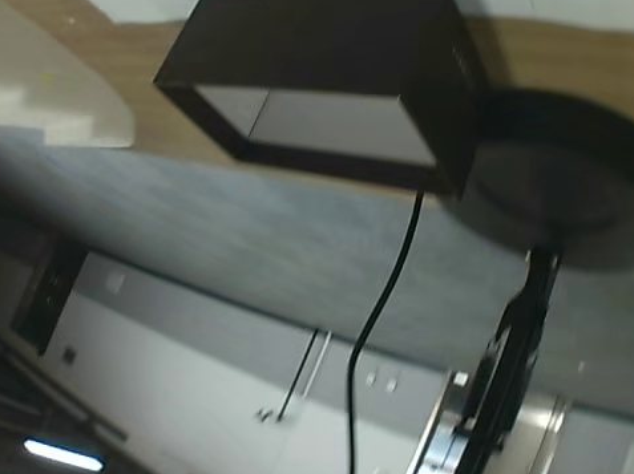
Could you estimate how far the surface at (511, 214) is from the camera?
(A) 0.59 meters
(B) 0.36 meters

(B) 0.36 meters

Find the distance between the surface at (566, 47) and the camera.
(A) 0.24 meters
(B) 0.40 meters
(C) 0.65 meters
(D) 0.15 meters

(A) 0.24 meters

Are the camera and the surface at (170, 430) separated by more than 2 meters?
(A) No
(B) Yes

(B) Yes

